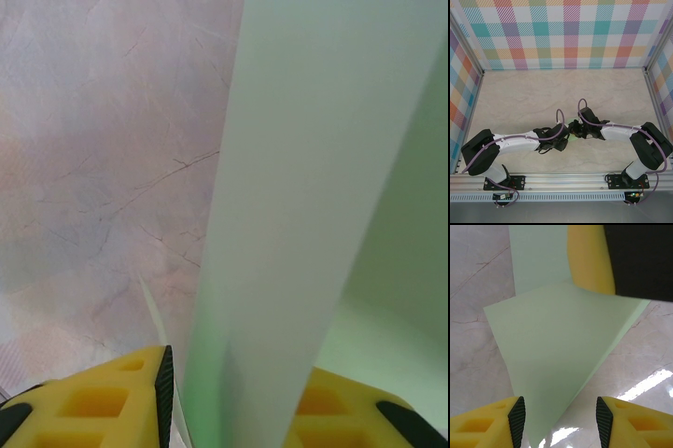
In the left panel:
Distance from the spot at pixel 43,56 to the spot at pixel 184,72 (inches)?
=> I get 4.3 in.
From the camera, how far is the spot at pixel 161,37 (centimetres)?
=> It's about 13.4 cm away.
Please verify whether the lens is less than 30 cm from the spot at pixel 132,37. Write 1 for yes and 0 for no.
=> 1
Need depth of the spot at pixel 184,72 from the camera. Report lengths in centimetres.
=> That's 13.2 cm.
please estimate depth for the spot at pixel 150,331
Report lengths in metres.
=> I'd say 0.189 m.
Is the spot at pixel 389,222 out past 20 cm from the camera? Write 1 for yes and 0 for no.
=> 0
